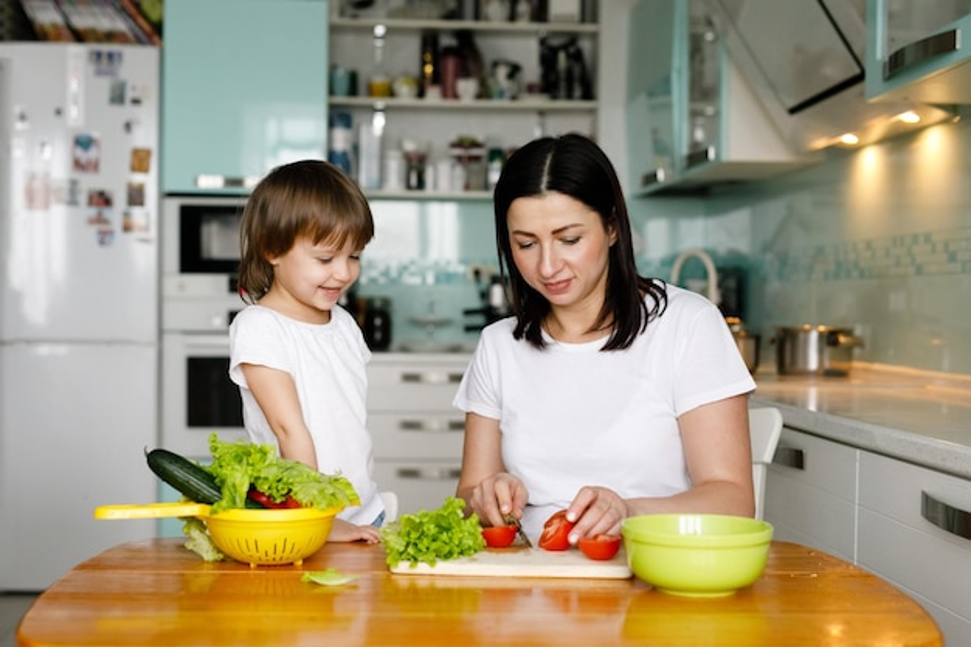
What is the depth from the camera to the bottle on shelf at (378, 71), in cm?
492.6
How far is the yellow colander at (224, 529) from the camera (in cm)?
143.8
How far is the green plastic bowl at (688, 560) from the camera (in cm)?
130.6
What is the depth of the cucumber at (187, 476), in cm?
145.8
